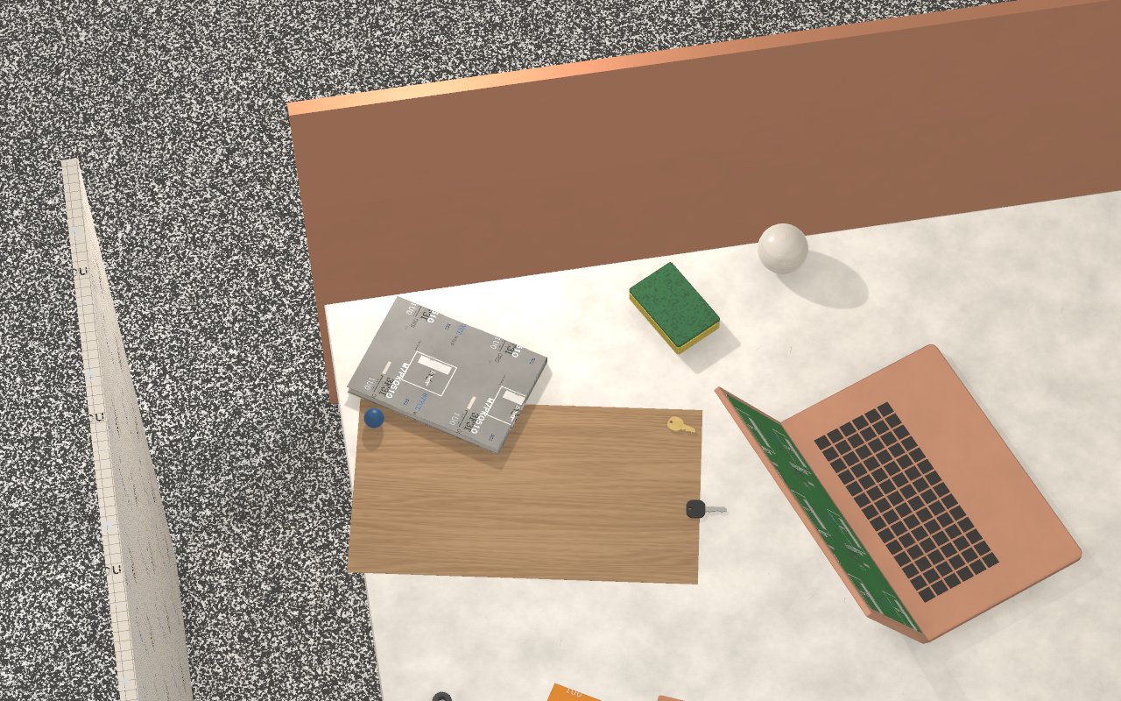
1. Find the distance between the point at <675, 442> and the camera. Reply in plain English.
In camera coordinates, the point at <675, 442> has a depth of 15.4 ft.
2. What depth does the camera see the point at <362, 268> at? Reply in plain English.
The camera sees the point at <362, 268> at a depth of 17.0 ft.
3. Depth to the key at <701, 509>, please. Reply in plain English.
In camera coordinates, the key at <701, 509> has a depth of 15.2 ft.
4. How far is the ball at <783, 249> from where the picture was taken? Reply in plain English.
Along the camera's viewing axis, the ball at <783, 249> is 15.6 ft out.
